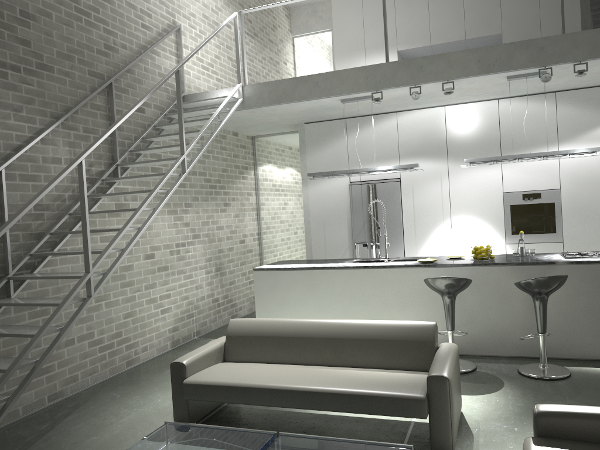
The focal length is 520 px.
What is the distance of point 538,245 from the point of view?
273 inches

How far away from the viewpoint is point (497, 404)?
4140 mm

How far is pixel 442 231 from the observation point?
7.35 m

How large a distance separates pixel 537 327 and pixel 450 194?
2.85m

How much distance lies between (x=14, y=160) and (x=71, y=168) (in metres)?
0.99

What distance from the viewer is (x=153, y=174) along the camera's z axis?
520cm

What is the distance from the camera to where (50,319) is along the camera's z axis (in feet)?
12.1

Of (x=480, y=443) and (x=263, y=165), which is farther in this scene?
(x=263, y=165)

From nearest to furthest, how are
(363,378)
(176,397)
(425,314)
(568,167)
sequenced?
(363,378)
(176,397)
(425,314)
(568,167)

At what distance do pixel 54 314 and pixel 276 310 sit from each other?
9.63 ft

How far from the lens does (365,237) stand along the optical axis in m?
7.71

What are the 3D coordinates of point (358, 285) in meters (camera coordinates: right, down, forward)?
(0.66, 0.68, 5.86)

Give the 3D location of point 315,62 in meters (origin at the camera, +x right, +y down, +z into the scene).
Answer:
(0.33, -3.44, 11.03)

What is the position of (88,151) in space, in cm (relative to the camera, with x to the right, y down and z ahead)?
(-167, -58, 408)

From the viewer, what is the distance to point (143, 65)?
628cm

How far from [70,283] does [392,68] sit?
13.7 feet

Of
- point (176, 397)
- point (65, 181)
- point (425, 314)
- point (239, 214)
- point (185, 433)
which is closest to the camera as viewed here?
point (185, 433)

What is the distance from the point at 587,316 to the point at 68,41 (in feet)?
19.0

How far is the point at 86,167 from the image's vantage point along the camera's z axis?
5.32 metres

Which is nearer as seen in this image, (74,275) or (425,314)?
(74,275)

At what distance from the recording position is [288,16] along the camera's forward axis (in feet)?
36.1

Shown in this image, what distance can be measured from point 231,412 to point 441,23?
7.79 metres

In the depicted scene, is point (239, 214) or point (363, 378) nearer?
point (363, 378)
